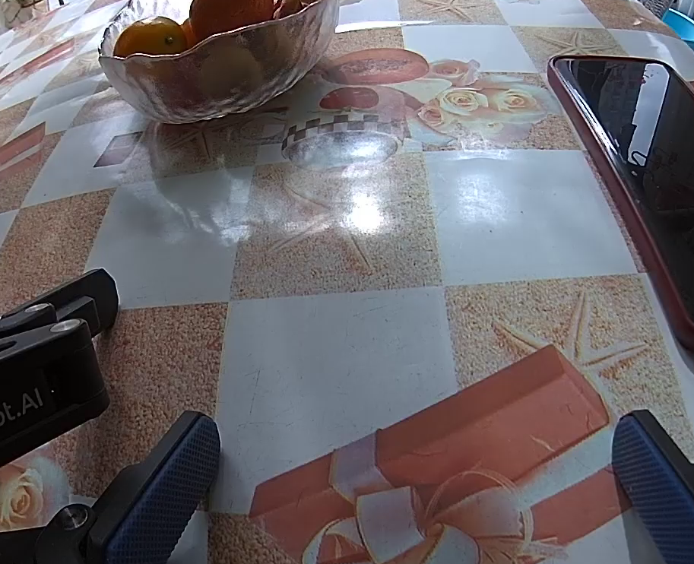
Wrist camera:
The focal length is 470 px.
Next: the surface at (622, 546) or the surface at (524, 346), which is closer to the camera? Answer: The surface at (622, 546).
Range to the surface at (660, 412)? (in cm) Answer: ~10.3 cm.
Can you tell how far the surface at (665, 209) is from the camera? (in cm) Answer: ~13.2 cm.
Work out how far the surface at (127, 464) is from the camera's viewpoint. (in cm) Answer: ~11.5 cm.
